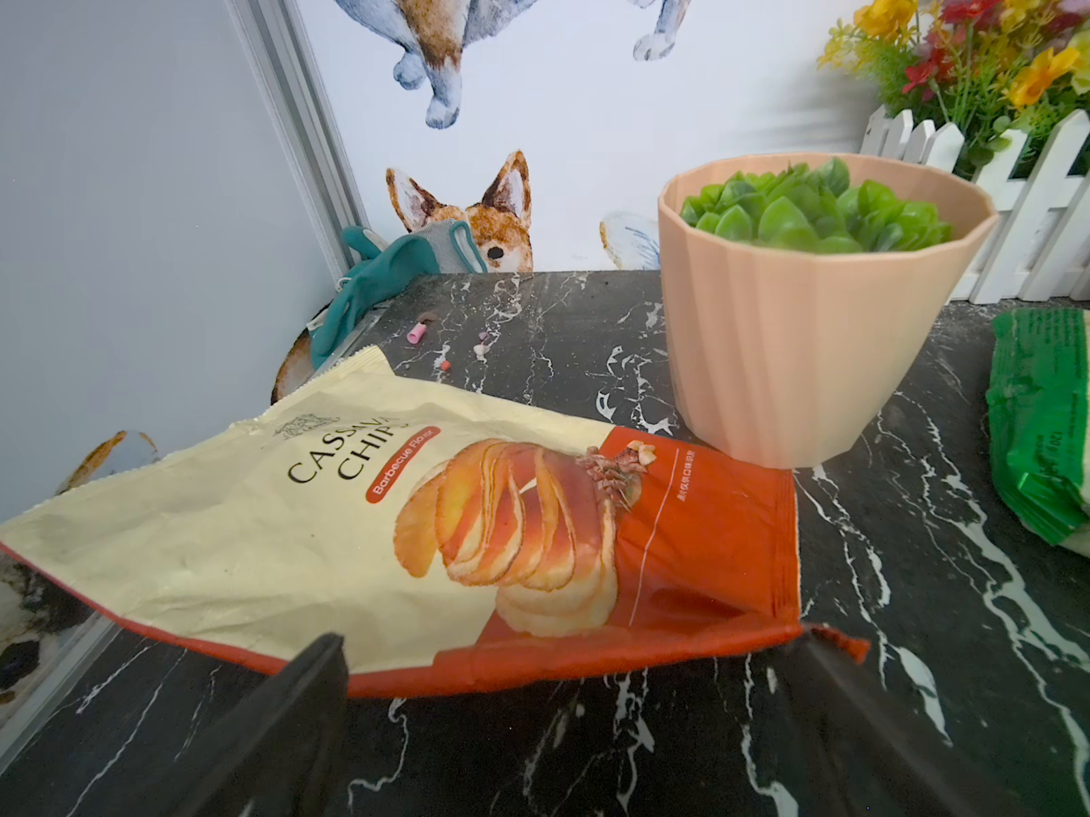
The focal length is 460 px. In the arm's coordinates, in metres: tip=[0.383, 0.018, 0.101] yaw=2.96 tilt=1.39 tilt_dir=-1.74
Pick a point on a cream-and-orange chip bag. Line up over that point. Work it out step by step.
Cream-and-orange chip bag: pixel (508, 542)
Where the gripper would land: (592, 800)
Gap right in the picture ≈ -0.032 m
Gap up in the picture ≈ 0.074 m
Picture right, in the arm's axes = (cos(yaw), sin(yaw)) = (cos(2.96), sin(2.96)) = (-0.984, 0.181)
Picture up, in the arm's axes = (-sin(yaw), cos(yaw)) = (-0.181, -0.984)
Move = gap right × picture right + gap up × picture up = -0.032 × (-0.984, 0.181) + 0.074 × (-0.181, -0.984) = (0.018, -0.079) m
Goal = tip + move = (0.383, 0.018) + (0.018, -0.079) = (0.401, -0.061) m
Distance to move = √(0.018² + (-0.079)²) = 0.081 m
Lined up to begin with (within 0.02 m)? 0.081 ≥ 0.02, so no
